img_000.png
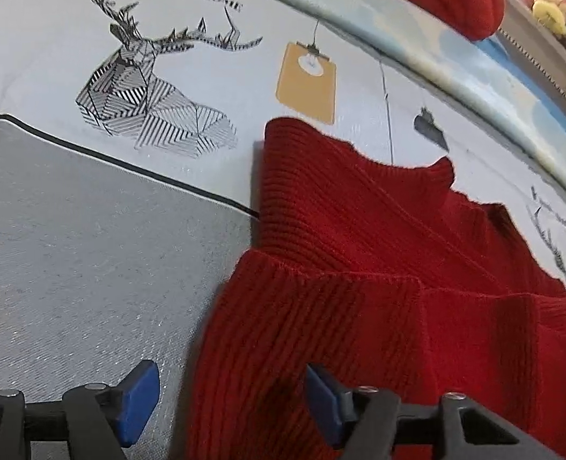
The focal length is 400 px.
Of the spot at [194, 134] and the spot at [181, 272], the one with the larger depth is the spot at [194, 134].
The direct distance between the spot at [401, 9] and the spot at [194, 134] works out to 54.6 cm.
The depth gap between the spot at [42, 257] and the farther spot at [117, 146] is 5.5 cm.
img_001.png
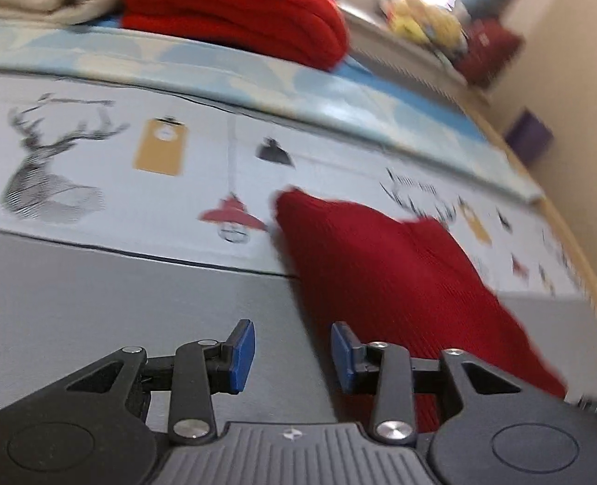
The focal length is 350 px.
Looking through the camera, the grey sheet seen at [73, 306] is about 24.3 cm away.
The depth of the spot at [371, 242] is 31.5 cm.
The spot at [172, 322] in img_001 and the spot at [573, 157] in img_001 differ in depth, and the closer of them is the spot at [172, 322] in img_001.
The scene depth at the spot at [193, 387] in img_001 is 7.5 cm.
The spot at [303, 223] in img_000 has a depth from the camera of 24.0 cm.
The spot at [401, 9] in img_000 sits 61.3 cm from the camera.
